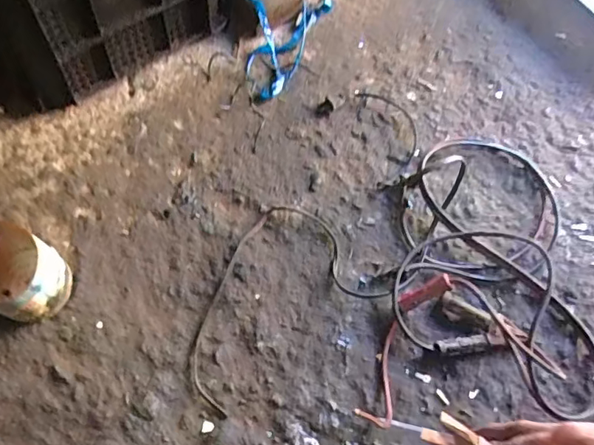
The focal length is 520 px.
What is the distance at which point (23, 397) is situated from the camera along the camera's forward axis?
0.615 m

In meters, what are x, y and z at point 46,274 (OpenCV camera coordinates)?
(-0.309, 0.064, 0.624)

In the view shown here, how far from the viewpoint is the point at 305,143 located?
0.794 meters

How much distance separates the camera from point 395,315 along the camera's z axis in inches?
27.11

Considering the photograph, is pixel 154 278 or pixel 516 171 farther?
pixel 516 171

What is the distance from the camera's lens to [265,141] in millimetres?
796

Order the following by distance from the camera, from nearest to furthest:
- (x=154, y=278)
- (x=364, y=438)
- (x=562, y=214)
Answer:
(x=364, y=438), (x=154, y=278), (x=562, y=214)

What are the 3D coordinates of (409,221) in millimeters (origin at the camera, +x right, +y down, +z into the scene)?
(160, -1, 752)

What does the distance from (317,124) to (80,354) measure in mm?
472

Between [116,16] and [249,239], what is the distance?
0.364 meters

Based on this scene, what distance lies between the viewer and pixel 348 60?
85.8cm

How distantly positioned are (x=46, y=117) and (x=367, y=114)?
1.591 feet

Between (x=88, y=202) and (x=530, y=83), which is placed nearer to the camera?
(x=88, y=202)

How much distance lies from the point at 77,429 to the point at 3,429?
88 mm

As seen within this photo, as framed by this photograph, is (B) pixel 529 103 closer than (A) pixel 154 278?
No

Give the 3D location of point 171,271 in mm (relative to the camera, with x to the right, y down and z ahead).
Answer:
(-173, 68, 707)

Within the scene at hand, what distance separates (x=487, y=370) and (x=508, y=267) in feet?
0.494

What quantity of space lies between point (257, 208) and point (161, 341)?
0.759ft

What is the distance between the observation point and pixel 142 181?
2.467ft

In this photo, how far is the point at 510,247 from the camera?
742 mm

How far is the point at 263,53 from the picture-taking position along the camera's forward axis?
843 millimetres

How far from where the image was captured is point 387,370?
0.673 meters

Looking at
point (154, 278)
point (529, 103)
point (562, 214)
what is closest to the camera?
point (154, 278)
